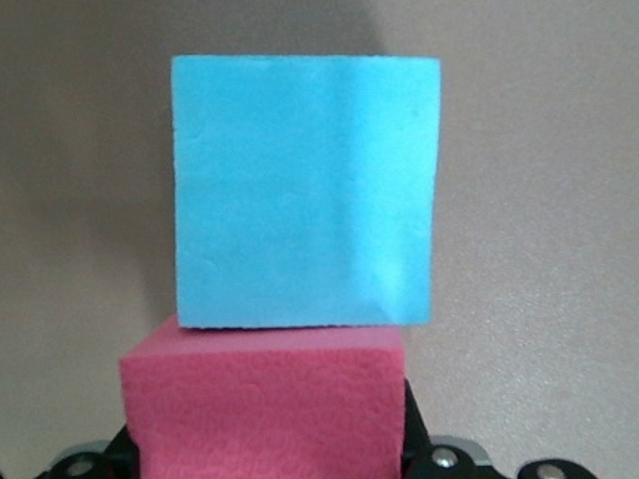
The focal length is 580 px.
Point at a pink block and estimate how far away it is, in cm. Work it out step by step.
Location: (266, 432)
Endpoints: (131, 432), (402, 432)
Size in pixels = 402 - 131 = 271 px
Real size ~ 5.6 cm
Distance = focal length * real size / size in pixels = 580 * 5.6 / 271 = 12.0 cm
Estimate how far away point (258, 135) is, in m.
0.12
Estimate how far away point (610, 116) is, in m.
0.18
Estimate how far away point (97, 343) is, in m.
0.20
